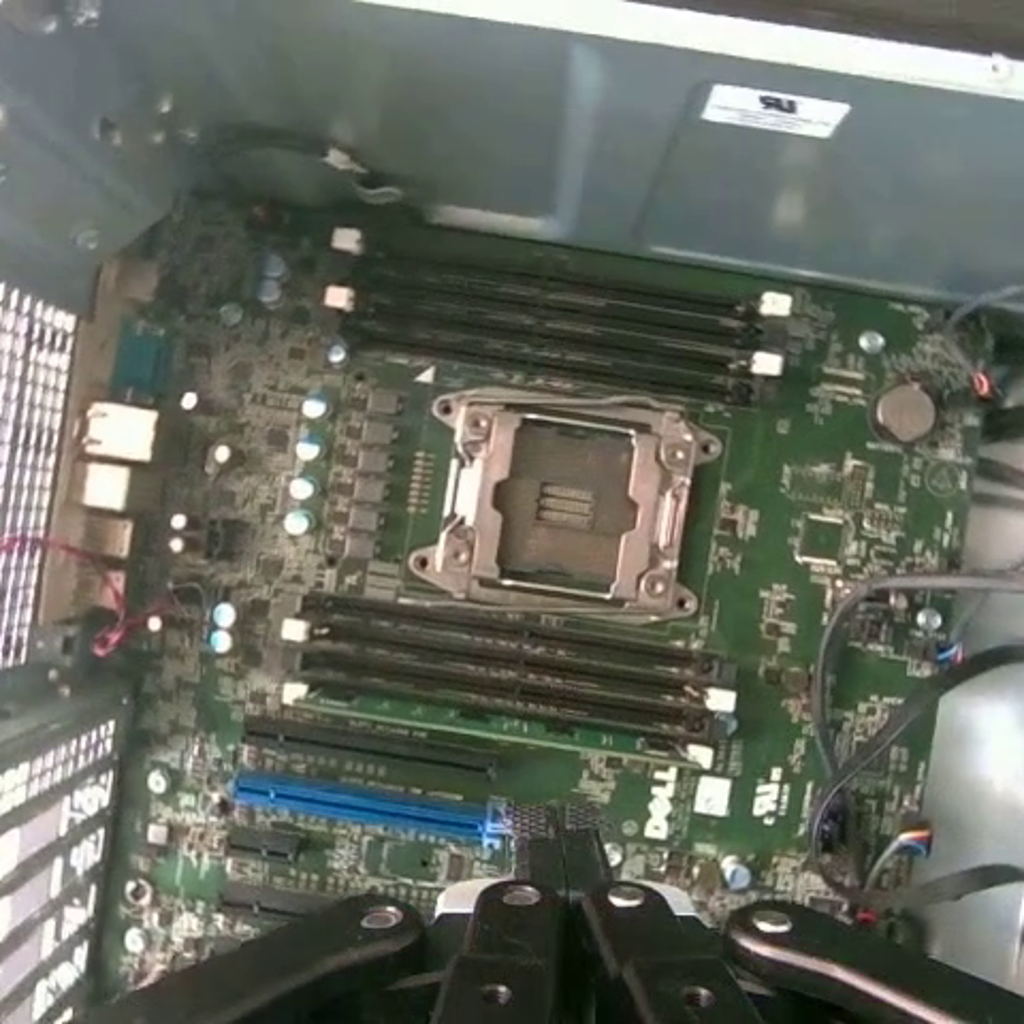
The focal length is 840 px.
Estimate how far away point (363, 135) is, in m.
0.244
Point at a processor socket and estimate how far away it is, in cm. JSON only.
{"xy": [568, 489], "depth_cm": 30.0}
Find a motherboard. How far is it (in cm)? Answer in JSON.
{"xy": [510, 521], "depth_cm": 30.0}
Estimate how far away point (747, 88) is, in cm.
18.5
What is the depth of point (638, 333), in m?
0.301
